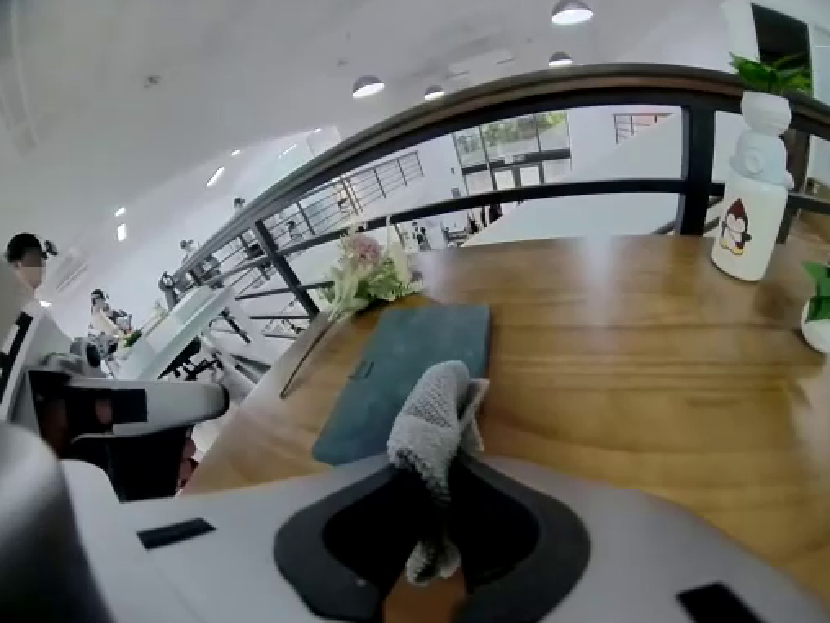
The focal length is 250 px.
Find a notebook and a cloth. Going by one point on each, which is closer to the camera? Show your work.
Notebook: at (409, 372), depth ≈ 24.0 cm
Cloth: at (437, 414), depth ≈ 10.3 cm
Compare the depths: 10.3 < 24.0
Closer to the camera: cloth
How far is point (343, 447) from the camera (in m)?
0.196
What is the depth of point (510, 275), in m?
0.343
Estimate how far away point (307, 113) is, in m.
2.995
